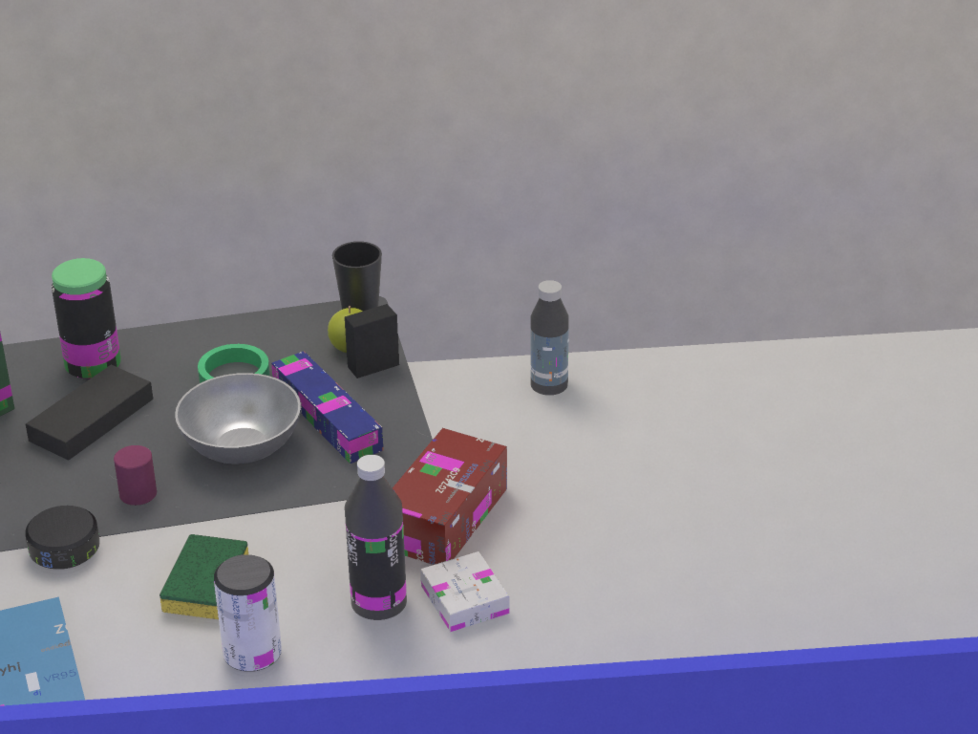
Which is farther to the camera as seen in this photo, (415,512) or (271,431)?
(271,431)

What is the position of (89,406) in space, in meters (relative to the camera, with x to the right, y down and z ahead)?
(-0.519, 0.051, 2.560)

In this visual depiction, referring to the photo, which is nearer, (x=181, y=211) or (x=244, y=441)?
(x=244, y=441)

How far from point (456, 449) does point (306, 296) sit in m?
0.695

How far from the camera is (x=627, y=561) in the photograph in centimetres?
234.8

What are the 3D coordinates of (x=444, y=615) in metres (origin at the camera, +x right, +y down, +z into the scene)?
(-0.051, 0.284, 2.255)

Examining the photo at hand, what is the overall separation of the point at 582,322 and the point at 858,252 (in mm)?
444

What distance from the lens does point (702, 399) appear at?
260.9 centimetres

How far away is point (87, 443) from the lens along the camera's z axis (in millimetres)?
2536

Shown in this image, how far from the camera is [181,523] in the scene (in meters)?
2.413

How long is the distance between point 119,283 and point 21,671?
3.027 ft

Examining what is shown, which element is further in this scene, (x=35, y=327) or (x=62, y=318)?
(x=35, y=327)

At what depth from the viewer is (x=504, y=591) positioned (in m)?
2.266

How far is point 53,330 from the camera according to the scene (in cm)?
302.9

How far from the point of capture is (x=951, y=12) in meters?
2.850

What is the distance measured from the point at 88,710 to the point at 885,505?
104.6 centimetres

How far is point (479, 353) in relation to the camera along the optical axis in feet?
10.250
